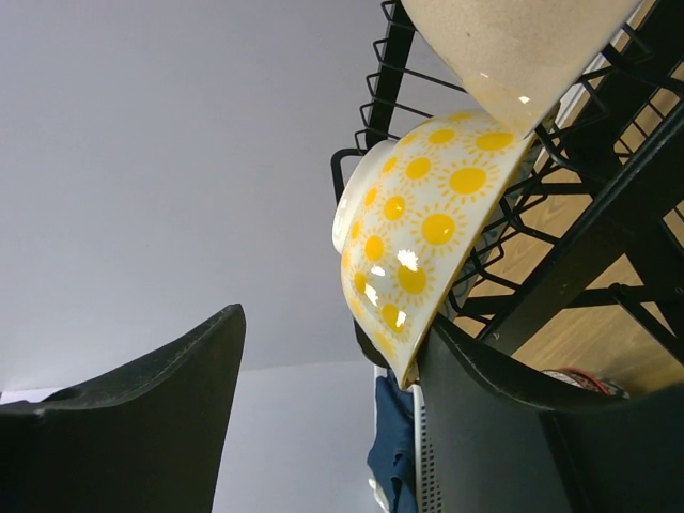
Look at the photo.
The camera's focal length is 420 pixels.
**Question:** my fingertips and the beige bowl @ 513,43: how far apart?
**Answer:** ~4 inches.

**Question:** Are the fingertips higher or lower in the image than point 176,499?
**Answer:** Higher.

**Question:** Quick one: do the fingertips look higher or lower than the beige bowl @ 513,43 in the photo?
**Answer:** Lower.

